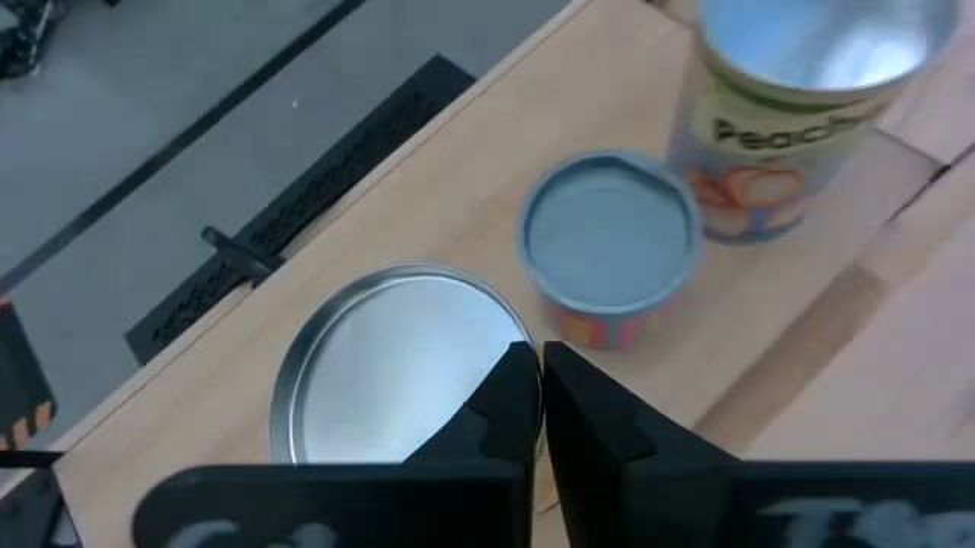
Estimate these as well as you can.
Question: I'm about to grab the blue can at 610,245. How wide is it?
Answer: 6.5cm.

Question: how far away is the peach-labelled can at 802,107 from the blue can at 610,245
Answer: 7.0cm.

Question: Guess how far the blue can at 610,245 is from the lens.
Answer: 17.7cm.

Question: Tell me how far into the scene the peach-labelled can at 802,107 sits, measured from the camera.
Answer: 14.1cm.

